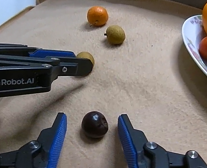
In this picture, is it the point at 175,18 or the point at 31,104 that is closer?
the point at 31,104

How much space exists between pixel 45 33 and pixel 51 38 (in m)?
0.03

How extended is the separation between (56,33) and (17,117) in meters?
0.17

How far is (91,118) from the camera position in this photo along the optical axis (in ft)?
0.39

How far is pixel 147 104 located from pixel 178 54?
0.09 metres

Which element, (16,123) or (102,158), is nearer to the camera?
(102,158)

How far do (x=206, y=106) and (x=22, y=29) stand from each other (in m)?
0.37

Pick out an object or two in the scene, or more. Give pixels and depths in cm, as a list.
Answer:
- dark plum (94, 124): 11.7 cm

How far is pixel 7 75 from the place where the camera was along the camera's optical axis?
0.07 meters

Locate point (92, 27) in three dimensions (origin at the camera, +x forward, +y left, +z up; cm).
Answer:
(24.4, 1.9, 10.1)

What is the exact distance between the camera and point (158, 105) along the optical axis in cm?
13.9

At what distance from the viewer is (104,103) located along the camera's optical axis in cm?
14.9

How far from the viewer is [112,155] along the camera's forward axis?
0.11 metres

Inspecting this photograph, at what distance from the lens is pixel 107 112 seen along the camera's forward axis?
0.14 metres

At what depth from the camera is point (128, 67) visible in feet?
0.57

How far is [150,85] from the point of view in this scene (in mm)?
154

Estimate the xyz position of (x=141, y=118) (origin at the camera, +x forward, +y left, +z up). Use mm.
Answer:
(132, -37, -33)

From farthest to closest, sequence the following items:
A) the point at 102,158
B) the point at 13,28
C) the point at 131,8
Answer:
1. the point at 13,28
2. the point at 131,8
3. the point at 102,158
